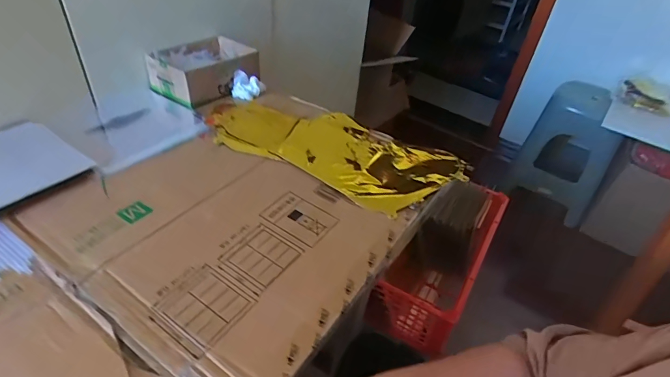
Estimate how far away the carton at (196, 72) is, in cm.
78.0
